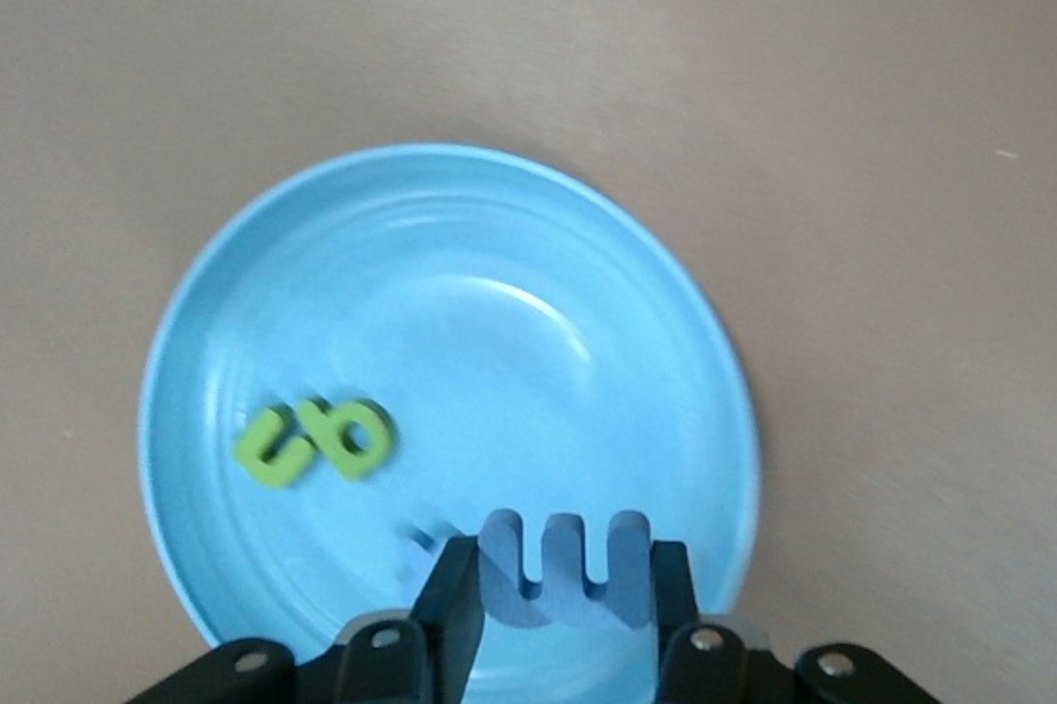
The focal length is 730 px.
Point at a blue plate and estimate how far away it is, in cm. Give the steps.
Location: (459, 285)
Edges: (140, 426), (734, 358)
Size in pixels = √((734 - 140)² + (426 - 358)²) = 598 px
True size ≈ 19.3 cm
Distance from the camera = focal length × true size / size in pixels = 730 × 19.3 / 598 = 23.6 cm
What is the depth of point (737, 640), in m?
0.117
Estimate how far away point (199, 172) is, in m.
0.254
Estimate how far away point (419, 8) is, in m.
0.240
